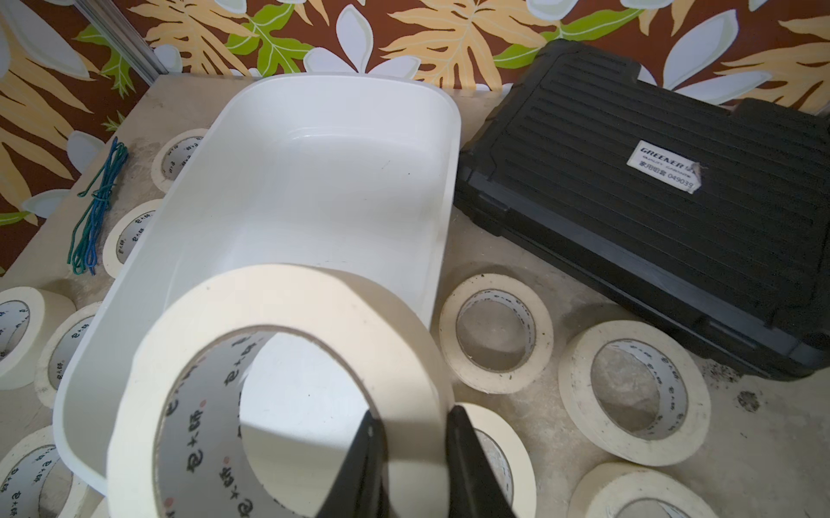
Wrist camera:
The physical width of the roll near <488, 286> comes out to 115mm.
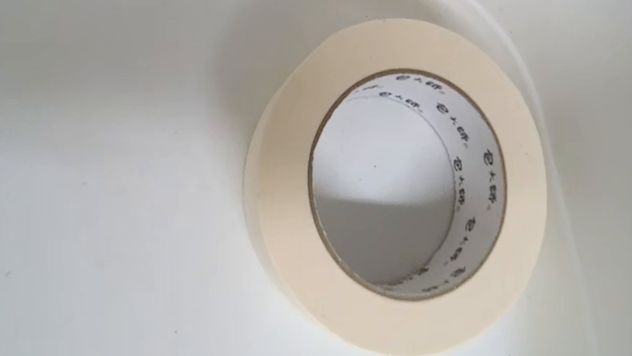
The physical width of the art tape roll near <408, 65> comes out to 116mm.
